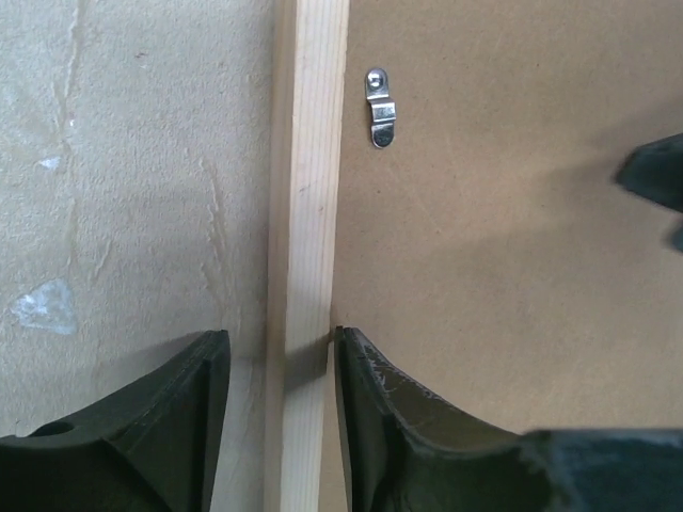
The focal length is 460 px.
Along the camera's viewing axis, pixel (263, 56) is 0.132 metres out.
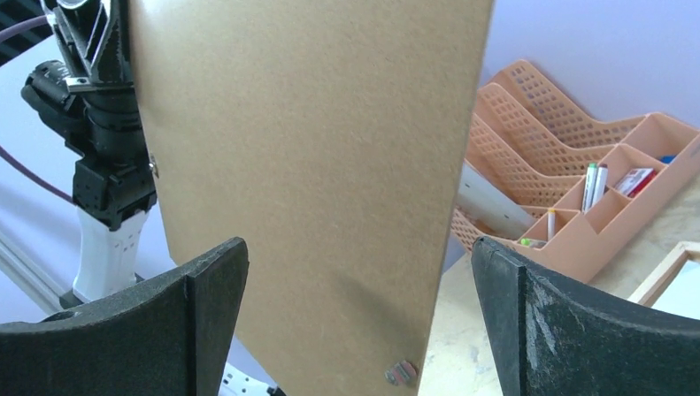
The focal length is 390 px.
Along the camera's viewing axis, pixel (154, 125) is 0.316 metres out.
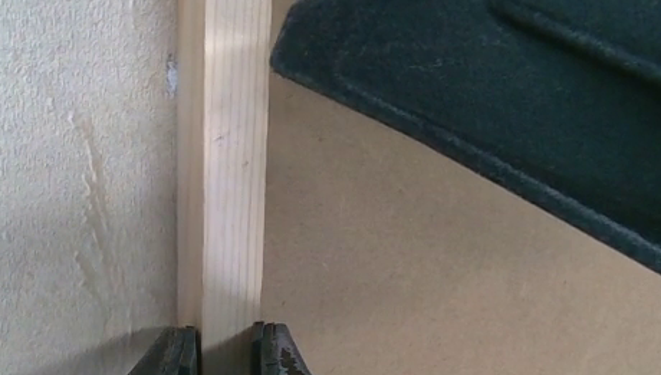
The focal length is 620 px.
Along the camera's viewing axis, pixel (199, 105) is 0.130 metres out.
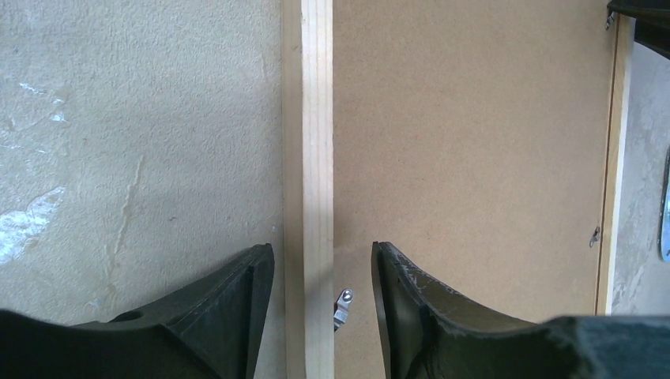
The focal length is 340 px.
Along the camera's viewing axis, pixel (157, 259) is 0.129 metres out.
